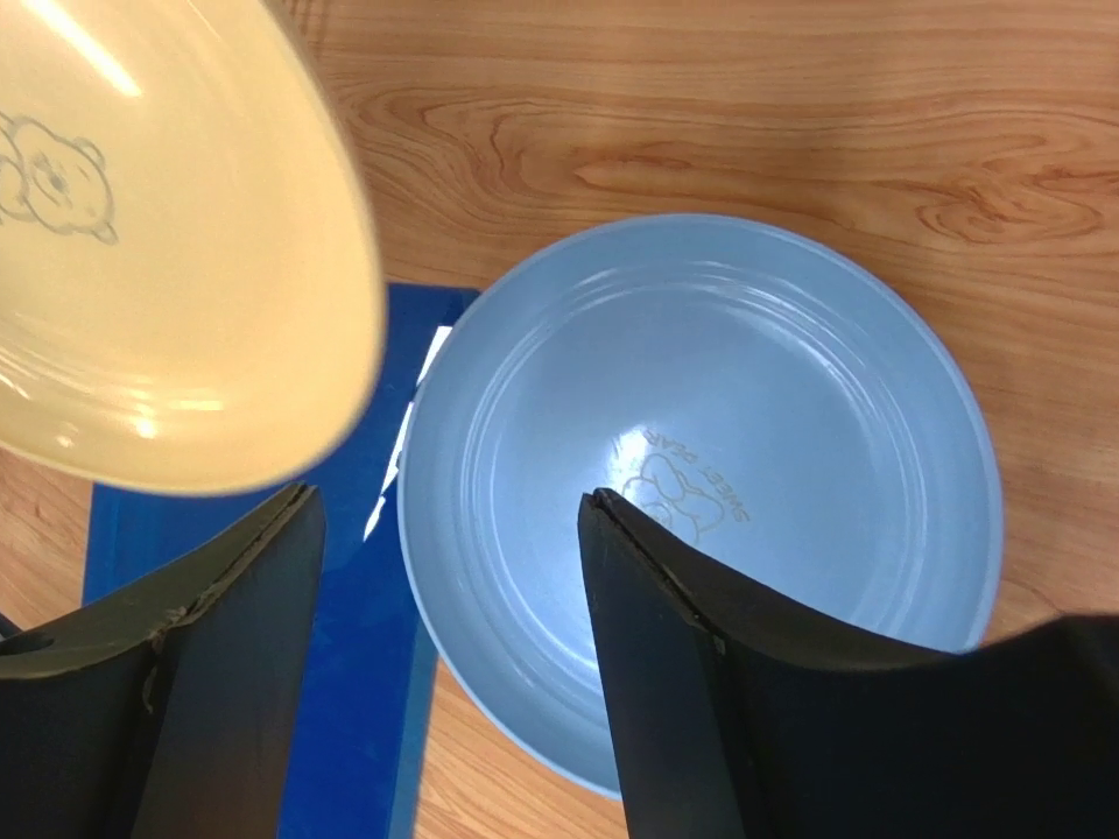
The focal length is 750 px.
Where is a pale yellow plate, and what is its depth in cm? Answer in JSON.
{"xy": [124, 310], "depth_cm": 20.3}
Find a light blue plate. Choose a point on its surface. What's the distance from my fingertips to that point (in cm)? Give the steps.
Where the fingertips would meet: pixel (445, 504), depth ≈ 14.9 cm
Light blue plate: pixel (688, 365), depth ≈ 26.3 cm
Forward = object depth − fingertip depth = 26.3 − 14.9 = 11.4 cm
Right of the fingertips ≈ 8.5 cm
Down from the fingertips ≈ -3.5 cm
Distance = √(forward² + right² + down²) = √(11.4² + 8.5² + (-3.5)²) = 14.6 cm
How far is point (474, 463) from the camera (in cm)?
30.4
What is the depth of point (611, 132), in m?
0.30
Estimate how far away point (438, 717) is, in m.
0.34
